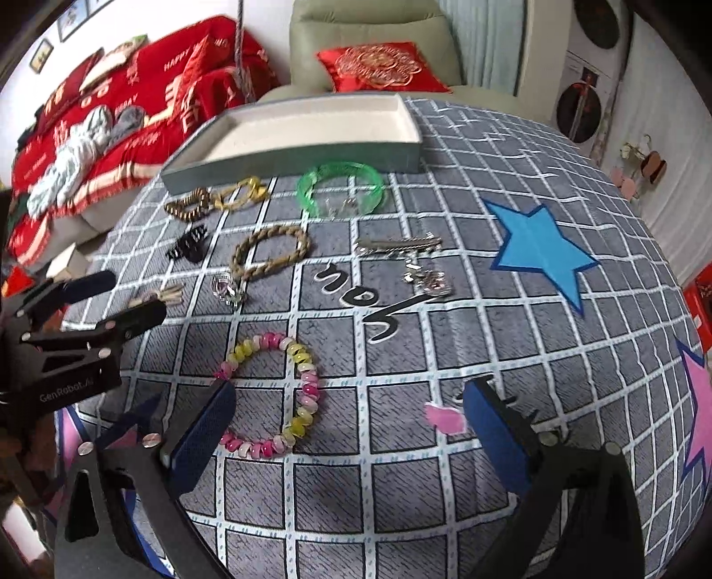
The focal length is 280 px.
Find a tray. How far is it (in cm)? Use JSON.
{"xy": [285, 137], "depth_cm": 30.6}
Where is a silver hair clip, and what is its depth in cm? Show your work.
Position in the image: (431, 242)
Opposite edges: (355, 248), (442, 242)
Apparent size = √((442 − 355)² + (248 − 242)²) = 87 px
Physical size ≈ 6.4 cm
Depth = focal length × physical size ÷ apparent size = 280 × 6.4 ÷ 87 = 20.6 cm
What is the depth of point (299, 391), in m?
0.141
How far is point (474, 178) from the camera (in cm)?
24.2
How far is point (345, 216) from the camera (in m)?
0.213
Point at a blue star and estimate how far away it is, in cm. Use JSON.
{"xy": [535, 244], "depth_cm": 19.1}
